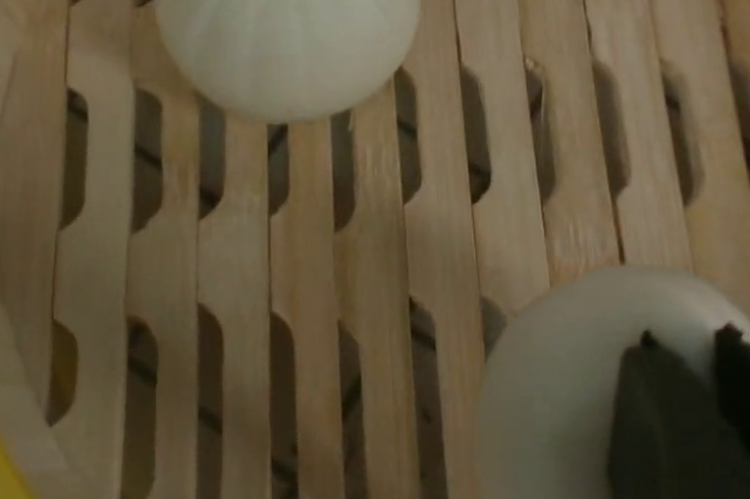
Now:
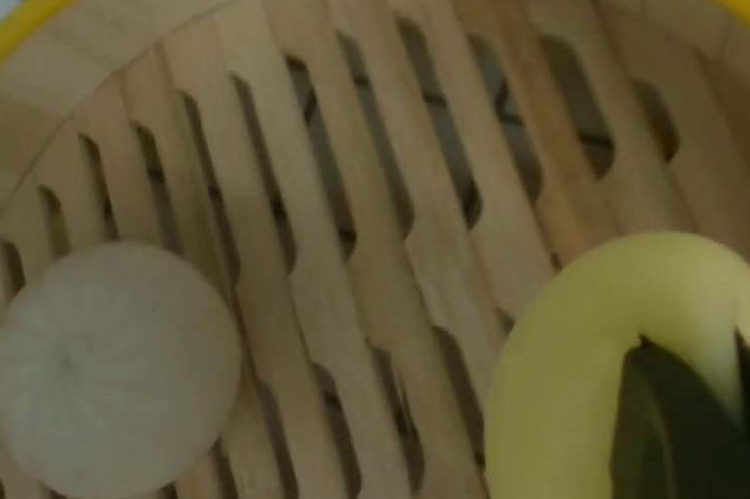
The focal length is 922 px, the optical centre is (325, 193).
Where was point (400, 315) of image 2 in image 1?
[562, 45]
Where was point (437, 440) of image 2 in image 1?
[579, 162]
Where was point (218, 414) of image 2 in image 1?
[397, 56]
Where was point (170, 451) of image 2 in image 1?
[353, 66]
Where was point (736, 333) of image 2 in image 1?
on the gripper
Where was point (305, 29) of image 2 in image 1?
out of view
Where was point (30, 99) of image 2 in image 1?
out of view
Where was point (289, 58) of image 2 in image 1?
out of view
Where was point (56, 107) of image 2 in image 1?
out of view
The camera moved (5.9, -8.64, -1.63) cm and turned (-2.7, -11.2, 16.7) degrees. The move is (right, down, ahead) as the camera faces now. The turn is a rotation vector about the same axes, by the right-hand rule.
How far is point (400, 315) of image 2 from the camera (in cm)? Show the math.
In image 1: (562, 45)
Lens distortion: small
Without the rotation = (562, 45) rotated by (2.7, 11.2, -16.7) degrees = (703, -106)
Shift in y = -106 − 315 = -421 px
Pixels from centre = -106 − 193 = -299 px
Depth = (focal length × move down − pixels from centre × move ahead) / shift = (922 × (-8.64) − (-299) × (-1.63)) / (-421) = (-7966.08 − 487.37) / (-421) = -8453.45 / (-421) = 20.1 cm
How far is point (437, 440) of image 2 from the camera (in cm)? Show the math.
In image 1: (579, 162)
Lens distortion: small
Without the rotation = (579, 162) rotated by (2.7, 11.2, -16.7) degrees = (757, 10)
Shift in y = 10 − 440 = -430 px
Pixels from centre = 10 − 193 = -183 px
Depth = (focal length × move down − pixels from centre × move ahead) / shift = (922 × (-8.64) − (-183) × (-1.63)) / (-430) = (-7966.08 − 298.29) / (-430) = -8264.37 / (-430) = 19.2 cm
